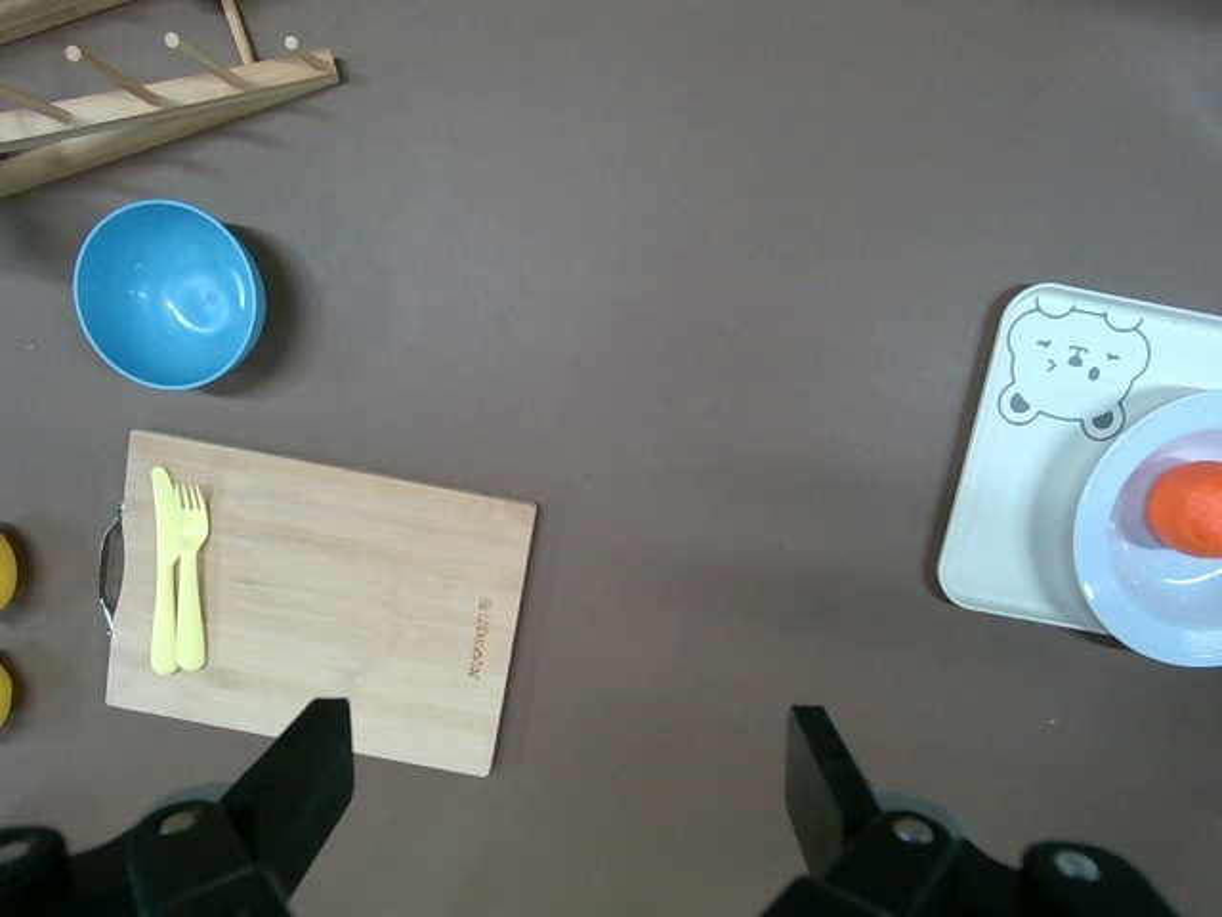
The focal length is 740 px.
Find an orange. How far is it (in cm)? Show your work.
Position in the image: (1186, 495)
Endpoints: (1183, 465), (1183, 553)
Apparent size = 553 − 465 = 88 px
Physical size ≈ 6.7 cm
Distance from the camera = focal length × physical size ÷ apparent size = 740 × 6.7 ÷ 88 = 56.3 cm
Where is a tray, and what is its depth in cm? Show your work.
Position in the image: (1083, 362)
Endpoints: (1041, 622), (1124, 298)
Apparent size = √((1124 − 1041)² + (622 − 298)²) = 334 px
Physical size ≈ 26.6 cm
Distance from the camera = focal length × physical size ÷ apparent size = 740 × 26.6 ÷ 334 = 58.9 cm
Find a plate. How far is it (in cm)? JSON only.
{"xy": [1152, 593], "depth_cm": 60.4}
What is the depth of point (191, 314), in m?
0.571
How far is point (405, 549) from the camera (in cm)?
59.4
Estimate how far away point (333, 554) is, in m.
0.595
